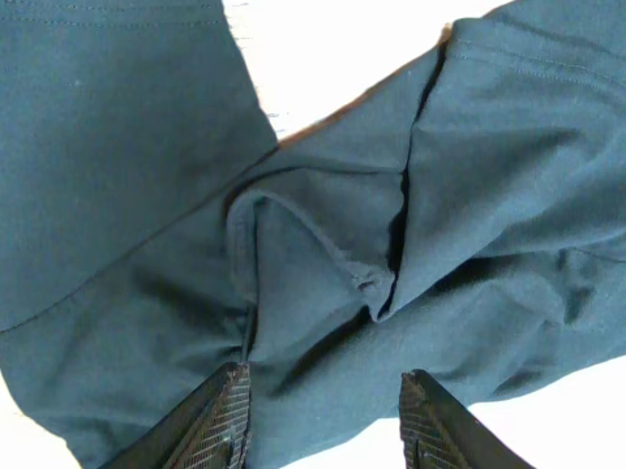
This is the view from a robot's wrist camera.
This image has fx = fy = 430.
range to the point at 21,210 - 22.0 cm.
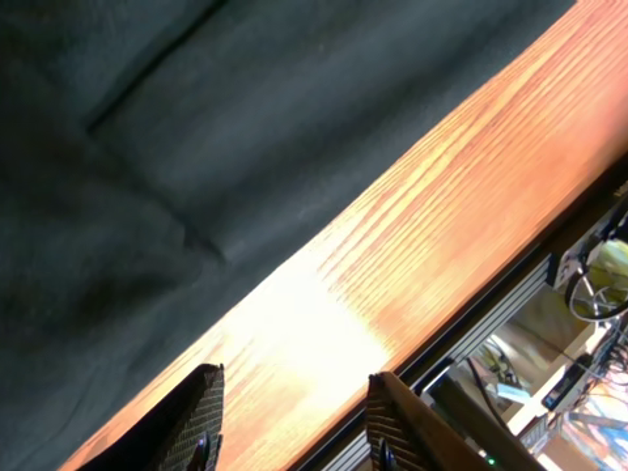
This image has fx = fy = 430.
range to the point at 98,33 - 9.7 cm.
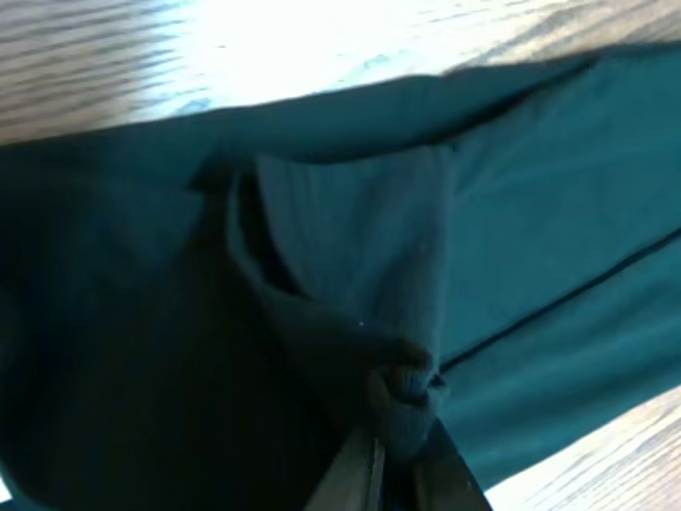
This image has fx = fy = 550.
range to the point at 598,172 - 29.4 cm.
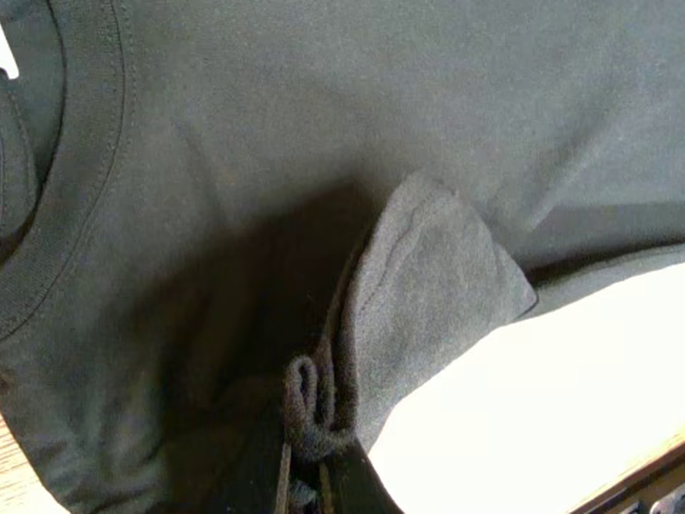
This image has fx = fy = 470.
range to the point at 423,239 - 18.9 cm.
